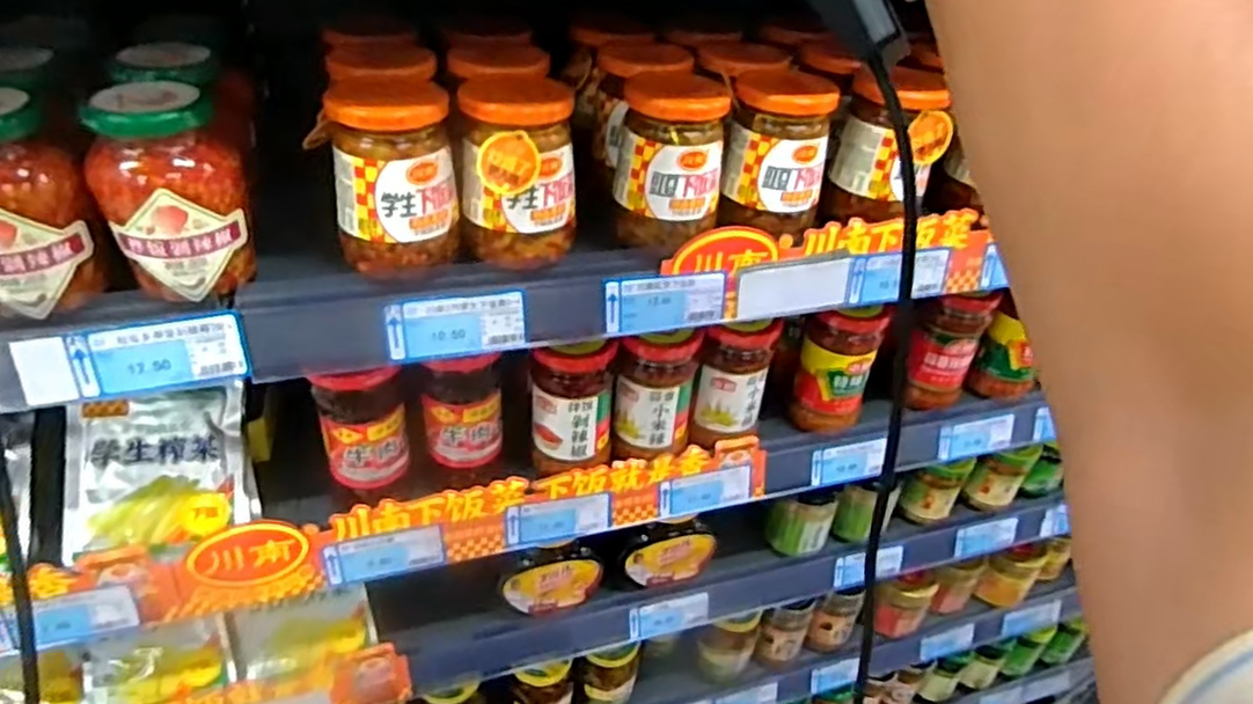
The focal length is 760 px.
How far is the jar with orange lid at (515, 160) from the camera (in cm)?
45.7
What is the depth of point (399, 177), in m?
0.41
